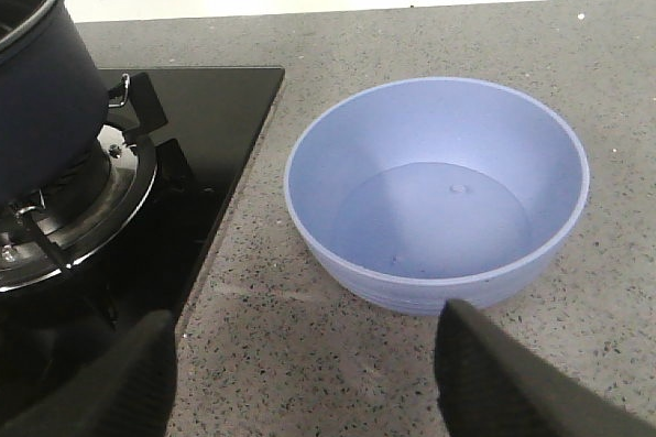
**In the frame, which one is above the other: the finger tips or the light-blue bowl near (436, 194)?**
The light-blue bowl near (436, 194).

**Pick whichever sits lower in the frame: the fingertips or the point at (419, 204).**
The fingertips.

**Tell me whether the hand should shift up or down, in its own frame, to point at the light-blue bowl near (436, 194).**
Down.

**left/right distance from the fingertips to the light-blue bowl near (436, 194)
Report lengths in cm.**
8.3 centimetres to the right.

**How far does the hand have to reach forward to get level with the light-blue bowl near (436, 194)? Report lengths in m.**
Roughly 0.217 metres.

